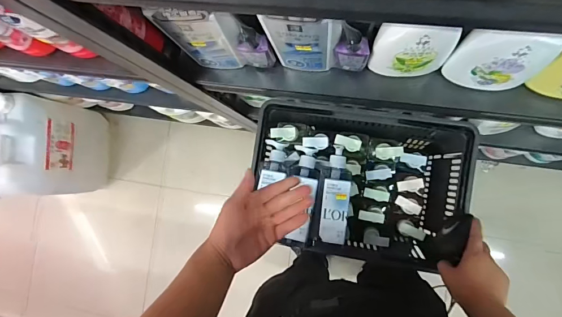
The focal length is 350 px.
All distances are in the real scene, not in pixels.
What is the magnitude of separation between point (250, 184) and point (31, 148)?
1.11 meters

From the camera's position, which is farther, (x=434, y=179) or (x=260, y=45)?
(x=434, y=179)

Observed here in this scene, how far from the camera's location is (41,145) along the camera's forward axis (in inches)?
49.23

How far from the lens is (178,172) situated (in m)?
1.60

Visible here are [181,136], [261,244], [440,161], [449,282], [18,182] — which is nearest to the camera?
[261,244]

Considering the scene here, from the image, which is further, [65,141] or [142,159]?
[142,159]

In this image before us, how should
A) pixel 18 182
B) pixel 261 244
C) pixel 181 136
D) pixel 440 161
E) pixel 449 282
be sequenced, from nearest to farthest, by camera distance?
pixel 261 244 < pixel 449 282 < pixel 440 161 < pixel 18 182 < pixel 181 136

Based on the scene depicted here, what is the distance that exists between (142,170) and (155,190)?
10.9cm

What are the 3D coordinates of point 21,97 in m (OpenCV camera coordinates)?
(-0.890, -0.209, 1.204)

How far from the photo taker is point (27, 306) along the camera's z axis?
1652 mm

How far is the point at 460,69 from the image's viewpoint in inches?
19.52

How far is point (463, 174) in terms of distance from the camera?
746mm

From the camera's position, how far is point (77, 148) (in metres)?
1.41

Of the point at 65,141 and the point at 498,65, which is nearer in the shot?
the point at 498,65

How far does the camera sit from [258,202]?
0.54 metres

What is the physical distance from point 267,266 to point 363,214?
0.72 meters

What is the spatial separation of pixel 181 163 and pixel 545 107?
137.0 cm

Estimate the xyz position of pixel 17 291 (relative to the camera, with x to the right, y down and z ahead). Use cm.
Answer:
(-126.2, 63.4, 167.9)

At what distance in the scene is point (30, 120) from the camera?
1.22 metres

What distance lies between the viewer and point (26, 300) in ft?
5.46

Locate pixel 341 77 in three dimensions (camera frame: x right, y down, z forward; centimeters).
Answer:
(10.0, -13.4, 57.9)

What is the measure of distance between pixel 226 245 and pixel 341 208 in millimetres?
325

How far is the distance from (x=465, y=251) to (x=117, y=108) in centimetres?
131.0
